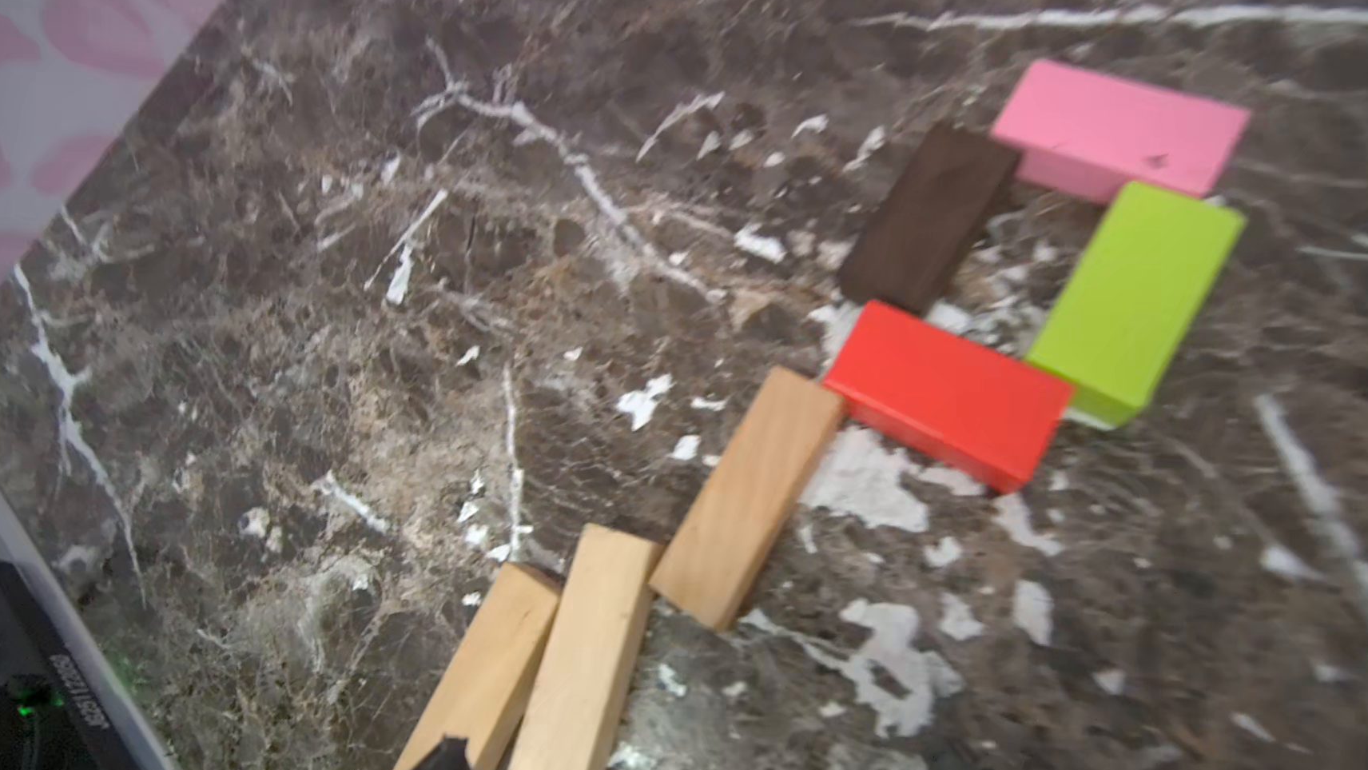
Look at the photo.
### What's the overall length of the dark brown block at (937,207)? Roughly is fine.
0.06 metres

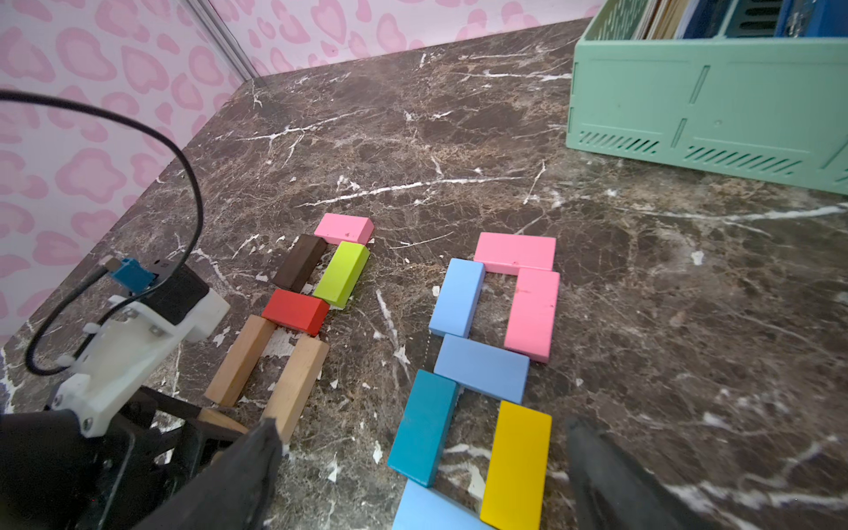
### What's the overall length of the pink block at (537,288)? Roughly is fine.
0.06 metres

